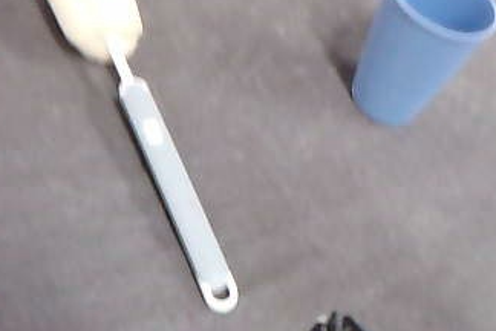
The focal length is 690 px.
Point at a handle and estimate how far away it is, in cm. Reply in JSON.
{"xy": [169, 175], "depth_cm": 41.9}
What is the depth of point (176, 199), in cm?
41.3
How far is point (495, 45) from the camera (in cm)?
64.0
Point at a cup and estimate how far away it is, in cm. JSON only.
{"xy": [397, 54], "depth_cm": 46.7}
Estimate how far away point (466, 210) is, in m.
0.507
